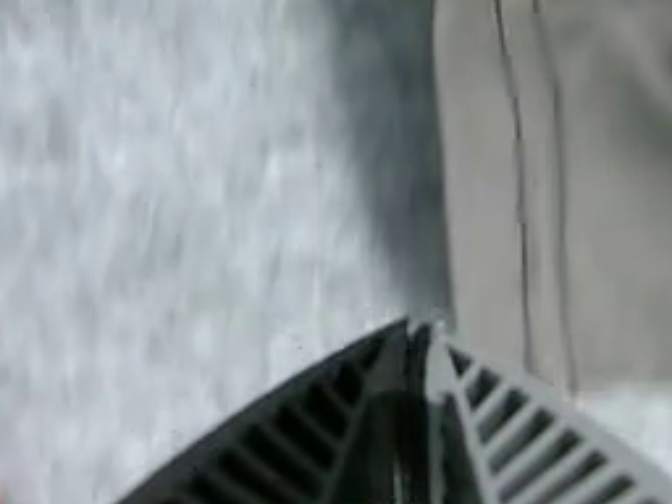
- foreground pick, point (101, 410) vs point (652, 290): Point (652, 290)
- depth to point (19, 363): 218 millimetres
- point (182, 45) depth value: 188 millimetres
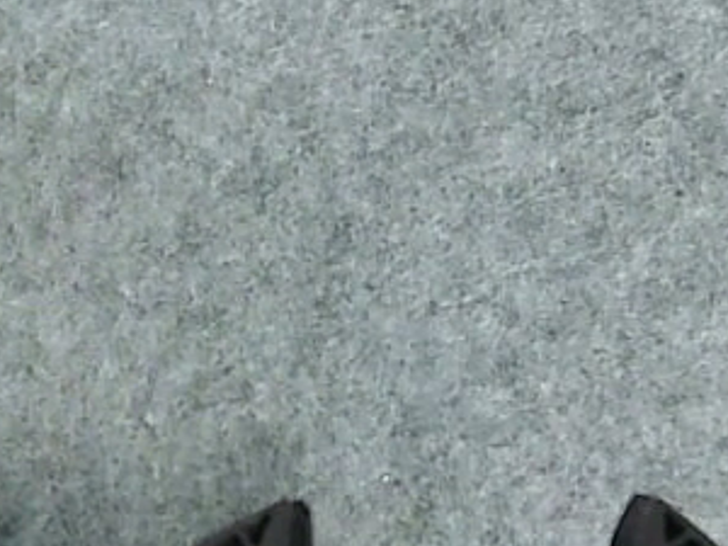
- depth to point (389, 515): 200 millimetres
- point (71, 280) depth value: 216 millimetres
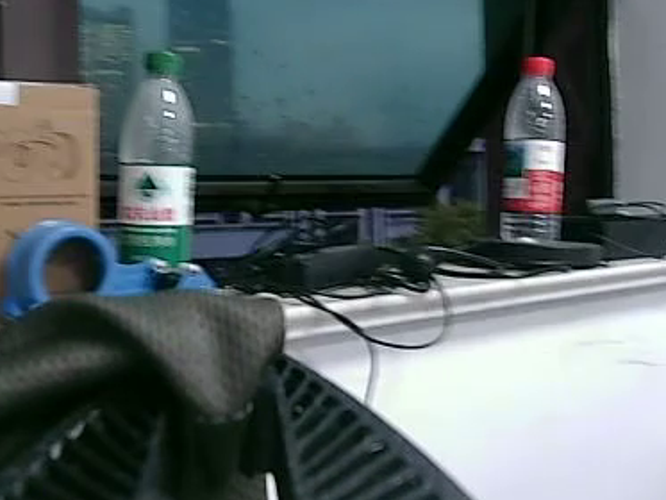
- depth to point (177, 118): 584 millimetres
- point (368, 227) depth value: 971 millimetres
